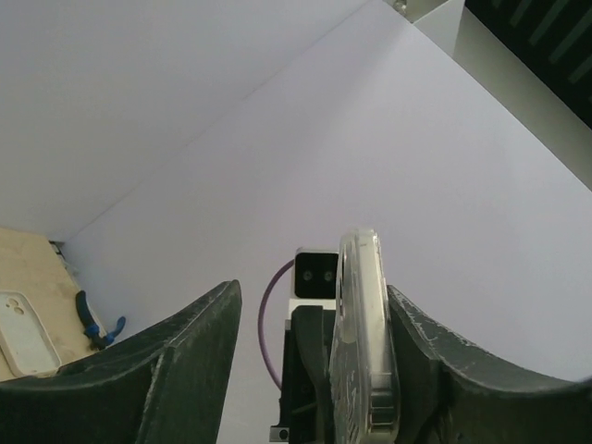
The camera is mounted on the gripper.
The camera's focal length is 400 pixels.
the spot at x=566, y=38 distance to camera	200 centimeters.
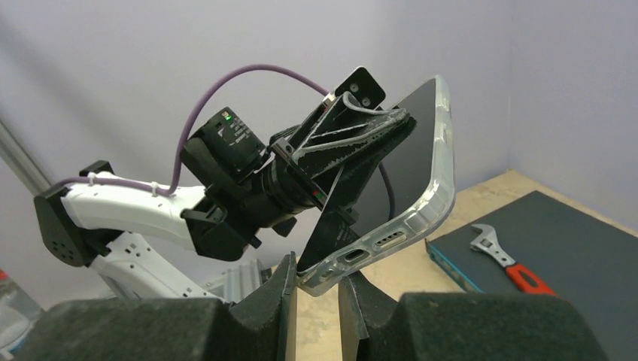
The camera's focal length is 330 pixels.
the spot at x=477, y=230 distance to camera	67 centimeters.
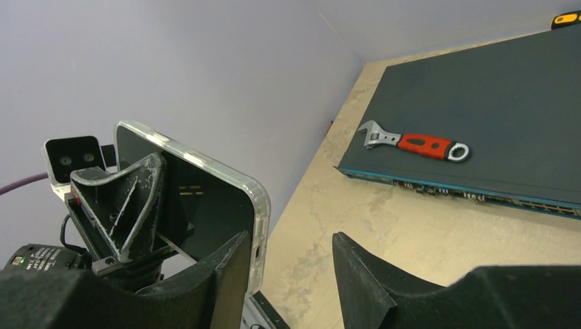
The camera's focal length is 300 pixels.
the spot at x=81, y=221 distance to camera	24 centimeters.
